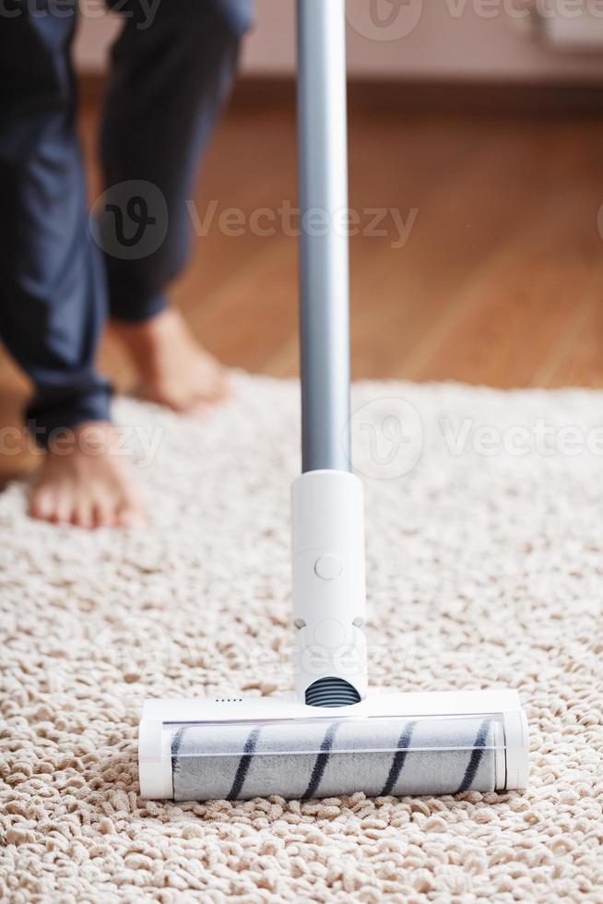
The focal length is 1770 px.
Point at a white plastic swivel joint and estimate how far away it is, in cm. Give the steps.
Location: (328, 583)
Edge pixels: (326, 470), (332, 703)
Size in the image = sqrt((332 - 326)^2 + (703 - 470)^2) = 233 px
Real size ≈ 15.1 cm
Distance = focal length * real size / size in the image = 1770 * 15.1 / 233 = 114.7 cm
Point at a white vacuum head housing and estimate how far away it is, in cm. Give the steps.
Location: (332, 745)
Edge pixels: (138, 751), (526, 740)
Size in the image = sqrt((526 - 138)^2 + (751 - 740)^2) = 388 px
Real size ≈ 24.8 cm
Distance = focal length * real size / size in the image = 1770 * 24.8 / 388 = 113.1 cm
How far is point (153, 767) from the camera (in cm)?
113.5
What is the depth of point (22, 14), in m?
1.443
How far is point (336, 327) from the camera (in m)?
1.227
